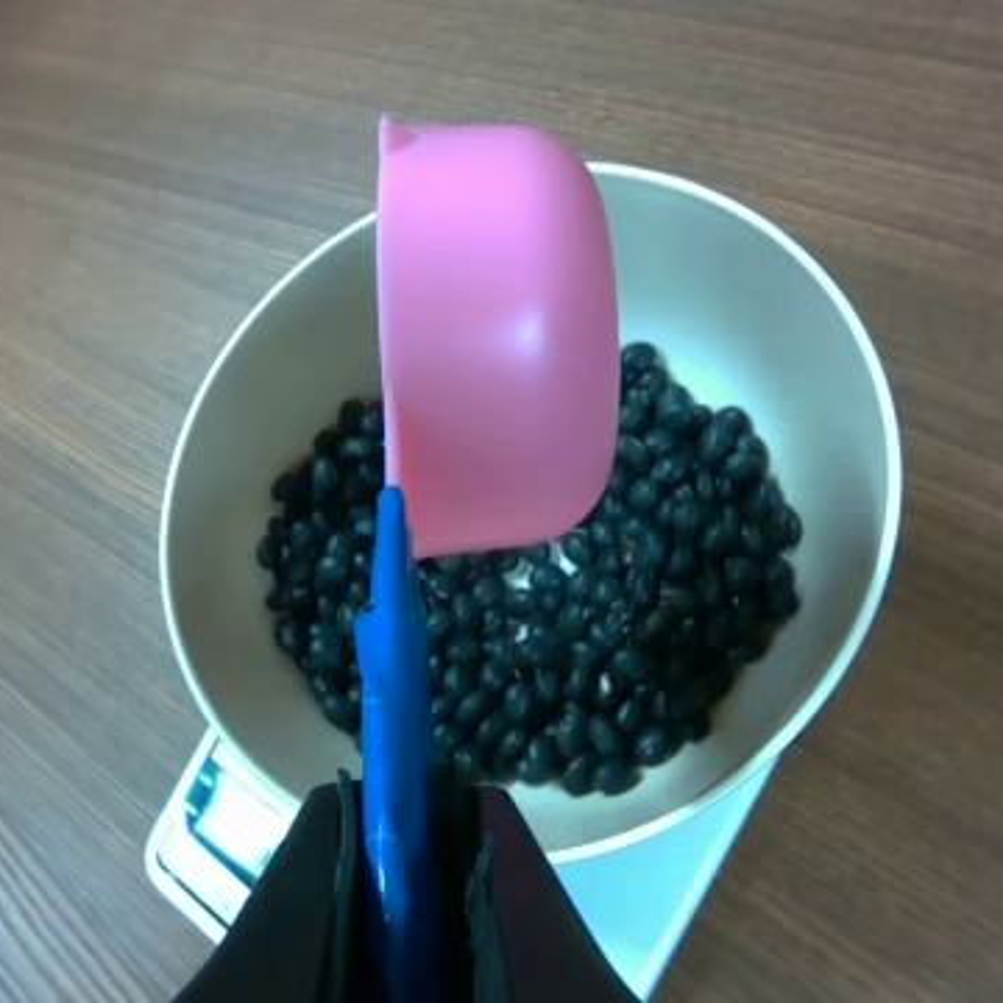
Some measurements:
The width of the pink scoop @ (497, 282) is 1.4 inches.
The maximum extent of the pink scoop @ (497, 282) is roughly 2.5 inches.
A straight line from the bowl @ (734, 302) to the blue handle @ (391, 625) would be 6.4 inches long.
